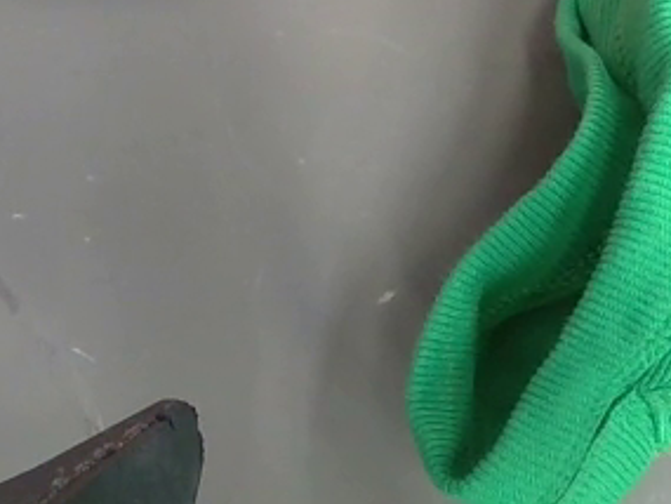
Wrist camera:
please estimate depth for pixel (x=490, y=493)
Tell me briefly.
The estimated depth of pixel (x=490, y=493) from the camera is 15.7 cm.
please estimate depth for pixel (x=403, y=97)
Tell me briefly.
The estimated depth of pixel (x=403, y=97) from the camera is 19.8 cm.
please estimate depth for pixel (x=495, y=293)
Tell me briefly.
The estimated depth of pixel (x=495, y=293) from the camera is 17.3 cm.
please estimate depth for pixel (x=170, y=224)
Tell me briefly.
The estimated depth of pixel (x=170, y=224) from the camera is 18.8 cm.
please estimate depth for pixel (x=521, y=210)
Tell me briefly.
The estimated depth of pixel (x=521, y=210) from the camera is 16.5 cm.
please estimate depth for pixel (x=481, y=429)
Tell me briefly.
The estimated depth of pixel (x=481, y=429) from the camera is 16.9 cm.
